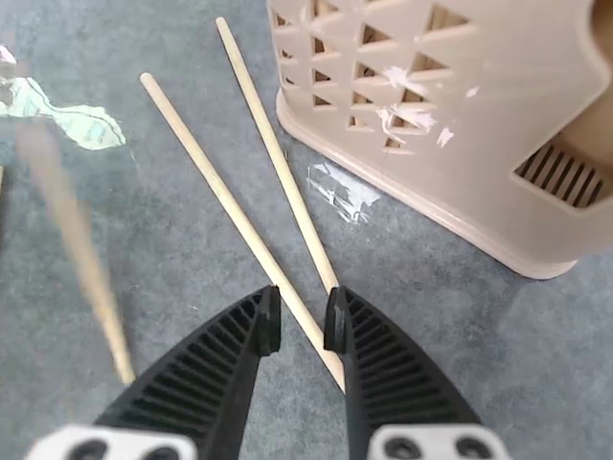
### How far off is point column 23, row 409 from whoever took this picture (inches)? Roughly is fine. Just the number.
6

### What's the depth to the basket at column 431, row 115 (inches)? Roughly is fine. Just the number.
5

### Camera-to-point column 479, row 74 range (inches)? Roughly is fine. Just the number.
4

### Say whether point column 47, row 123 sits closer to the lens than point column 230, row 333 does. Answer yes or no.
No.

### Which one's further back, point column 582, row 100 or point column 344, row 443?
point column 344, row 443

### please estimate depth for point column 568, row 310
[inches] Roughly is fine. Just the number.
7

